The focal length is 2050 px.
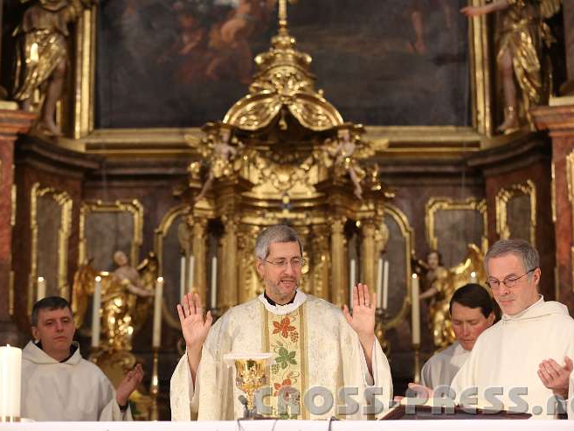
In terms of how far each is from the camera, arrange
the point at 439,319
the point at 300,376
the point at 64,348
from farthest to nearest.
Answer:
the point at 439,319, the point at 64,348, the point at 300,376

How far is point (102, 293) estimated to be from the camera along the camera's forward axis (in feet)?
54.6

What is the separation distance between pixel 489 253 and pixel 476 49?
9576 mm

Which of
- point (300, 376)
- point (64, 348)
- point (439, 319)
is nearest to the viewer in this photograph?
point (300, 376)

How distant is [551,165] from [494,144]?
1.70 metres

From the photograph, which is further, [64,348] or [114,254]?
[114,254]

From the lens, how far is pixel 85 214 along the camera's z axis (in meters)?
18.0

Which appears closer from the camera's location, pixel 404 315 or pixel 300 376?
pixel 300 376

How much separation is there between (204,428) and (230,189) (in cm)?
886

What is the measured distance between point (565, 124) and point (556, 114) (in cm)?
11

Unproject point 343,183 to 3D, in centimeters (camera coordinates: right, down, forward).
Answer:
(46, -26, 1662)

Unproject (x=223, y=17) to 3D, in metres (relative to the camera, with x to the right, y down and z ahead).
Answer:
(-0.59, -1.81, 18.83)

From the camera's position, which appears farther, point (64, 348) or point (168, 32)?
point (168, 32)

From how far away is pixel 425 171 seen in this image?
59.3ft

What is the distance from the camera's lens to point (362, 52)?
18.7 meters

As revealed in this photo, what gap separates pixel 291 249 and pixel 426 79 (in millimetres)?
8874

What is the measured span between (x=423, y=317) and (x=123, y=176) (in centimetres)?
299

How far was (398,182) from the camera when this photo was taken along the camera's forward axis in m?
18.2

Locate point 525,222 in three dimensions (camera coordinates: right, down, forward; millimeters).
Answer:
(1994, 58, 17124)

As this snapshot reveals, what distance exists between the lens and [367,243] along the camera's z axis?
55.3 ft

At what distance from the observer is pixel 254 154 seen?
17528 mm

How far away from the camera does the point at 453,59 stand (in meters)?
18.7

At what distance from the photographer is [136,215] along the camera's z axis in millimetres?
18116
